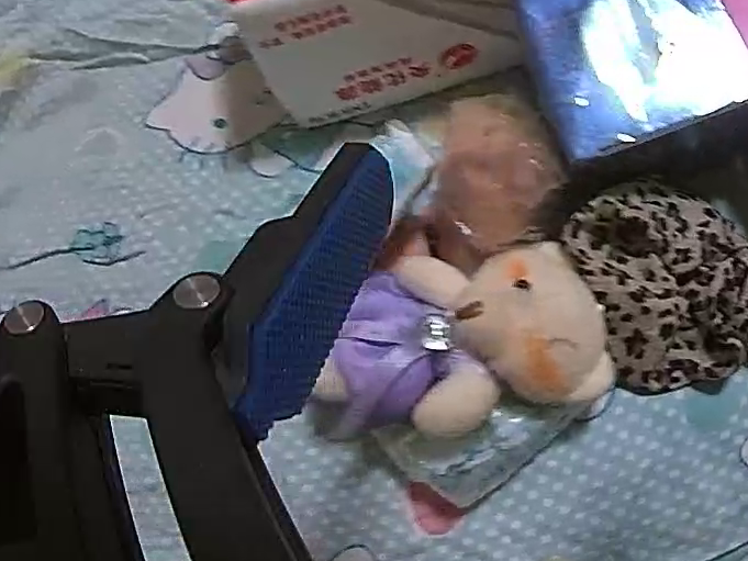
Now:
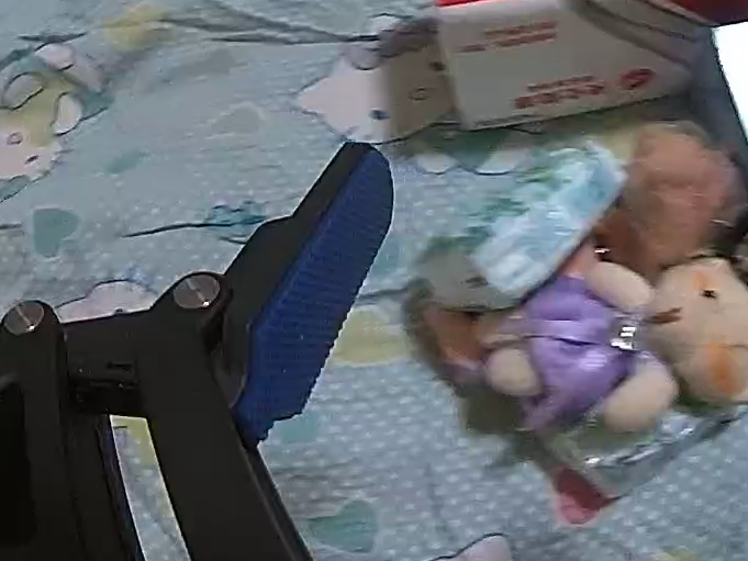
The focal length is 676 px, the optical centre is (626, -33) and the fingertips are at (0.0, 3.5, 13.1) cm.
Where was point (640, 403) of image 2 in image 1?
[452, 406]
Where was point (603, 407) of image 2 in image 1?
[417, 412]
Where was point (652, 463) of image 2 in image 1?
[491, 470]
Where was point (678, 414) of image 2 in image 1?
[512, 416]
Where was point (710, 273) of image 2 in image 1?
[528, 260]
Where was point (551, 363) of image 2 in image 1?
[354, 367]
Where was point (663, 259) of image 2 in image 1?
[479, 248]
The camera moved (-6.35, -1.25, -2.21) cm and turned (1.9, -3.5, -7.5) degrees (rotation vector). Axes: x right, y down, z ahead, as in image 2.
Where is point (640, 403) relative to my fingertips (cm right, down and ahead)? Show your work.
In image 1: (452, 406)
Lens distortion: too large to triangulate
Depth ≈ 18.8 cm
Right of the camera ≈ 0.5 cm
Down from the camera ≈ 14.3 cm
From the fingertips = (right, down, depth) - fingertips = (0.5, 14.3, 18.8) - (0.0, 3.5, 13.1) = (0.5, 10.8, 5.7) cm
Between the fingers? no
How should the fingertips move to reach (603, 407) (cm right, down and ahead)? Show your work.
In image 1: (417, 412)
Lens distortion: too large to triangulate
Depth ≈ 18.6 cm
Right of the camera ≈ -0.7 cm
Down from the camera ≈ 14.3 cm
From the fingertips = (right, down, depth) - fingertips = (-0.7, 14.3, 18.6) - (0.0, 3.5, 13.1) = (-0.7, 10.8, 5.5) cm
Between the fingers? no
